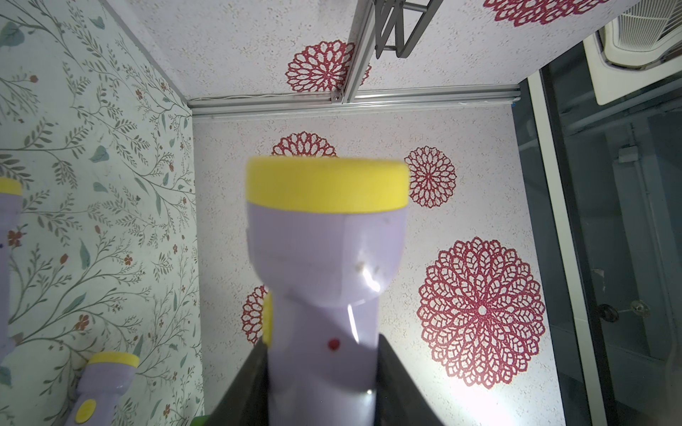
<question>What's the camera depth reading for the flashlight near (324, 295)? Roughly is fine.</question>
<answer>The camera is 6 cm from the flashlight near (324, 295).</answer>
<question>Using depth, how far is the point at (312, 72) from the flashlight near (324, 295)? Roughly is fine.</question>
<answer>Around 61 cm.</answer>
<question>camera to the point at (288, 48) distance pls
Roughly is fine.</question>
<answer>It's 49 cm away.</answer>
